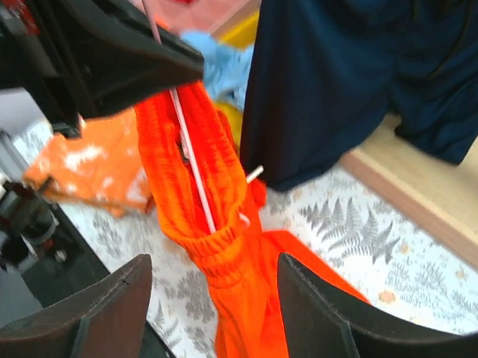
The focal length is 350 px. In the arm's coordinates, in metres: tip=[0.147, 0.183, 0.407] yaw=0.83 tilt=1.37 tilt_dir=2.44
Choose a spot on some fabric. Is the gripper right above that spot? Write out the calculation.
Fabric: at (237, 256)
Going straight down, the gripper lands at: (249, 324)
Offset right in the picture ≈ -0.004 m
Offset up in the picture ≈ 0.045 m
Picture right, in the arm's axes = (cos(yaw), sin(yaw)) = (cos(0.83), sin(0.83)) = (0.675, 0.738)
Picture up, in the arm's axes = (-sin(yaw), cos(yaw)) = (-0.738, 0.675)
Move = offset right * picture right + offset up * picture up = -0.004 * (0.675, 0.738) + 0.045 * (-0.738, 0.675) = (-0.036, 0.027) m
Goal = tip + move = (0.147, 0.183) + (-0.036, 0.027) = (0.111, 0.210) m
Distance to move = sqrt((-0.036)^2 + 0.027^2) = 0.045 m
Lined up (within 0.02 m)? 0.045 >= 0.02, so no
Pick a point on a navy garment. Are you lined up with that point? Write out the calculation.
Navy garment: at (337, 63)
Going straight down, the gripper lands at: (249, 324)
Offset right in the picture ≈ 0.114 m
Offset up in the picture ≈ 0.294 m
Picture right, in the arm's axes = (cos(yaw), sin(yaw)) = (cos(0.83), sin(0.83)) = (0.675, 0.738)
Picture up, in the arm's axes = (-sin(yaw), cos(yaw)) = (-0.738, 0.675)
Move = offset right * picture right + offset up * picture up = 0.114 * (0.675, 0.738) + 0.294 * (-0.738, 0.675) = (-0.140, 0.283) m
Goal = tip + move = (0.147, 0.183) + (-0.140, 0.283) = (0.007, 0.466) m
Distance to move = sqrt((-0.140)^2 + 0.283^2) = 0.316 m
Lined up (within 0.02 m)? 0.316 >= 0.02, so no
